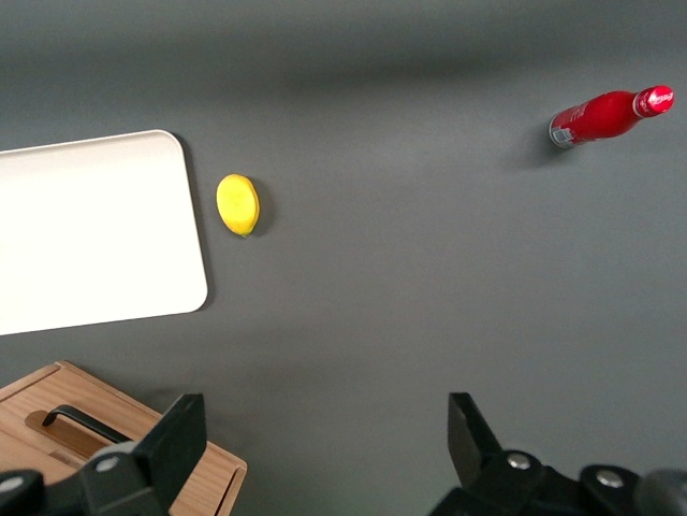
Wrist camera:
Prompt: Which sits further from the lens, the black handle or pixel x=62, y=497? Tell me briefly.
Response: The black handle is further away.

